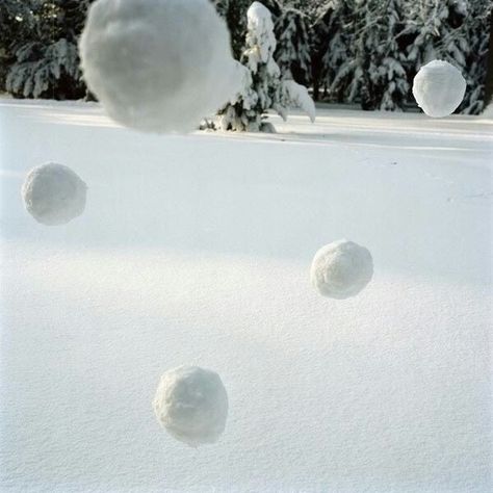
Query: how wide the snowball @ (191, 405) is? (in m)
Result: around 0.077 m
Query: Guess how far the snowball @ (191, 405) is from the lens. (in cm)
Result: around 113.0 cm
